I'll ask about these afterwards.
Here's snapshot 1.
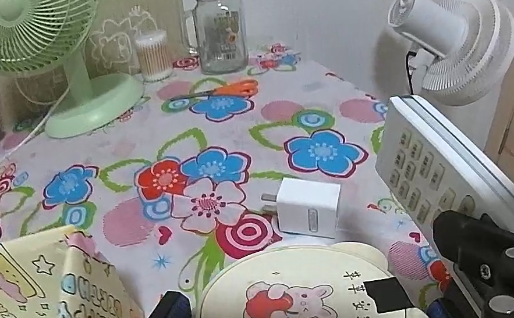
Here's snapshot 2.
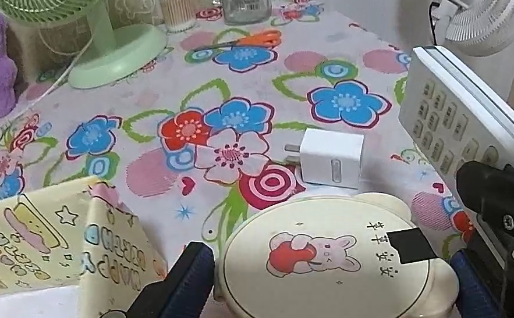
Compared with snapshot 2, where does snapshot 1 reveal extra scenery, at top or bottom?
top
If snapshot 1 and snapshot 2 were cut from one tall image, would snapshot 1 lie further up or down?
up
